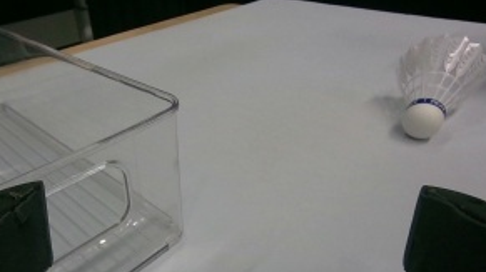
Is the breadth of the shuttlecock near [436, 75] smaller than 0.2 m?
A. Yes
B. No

A

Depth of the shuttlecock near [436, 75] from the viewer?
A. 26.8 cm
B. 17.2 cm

A

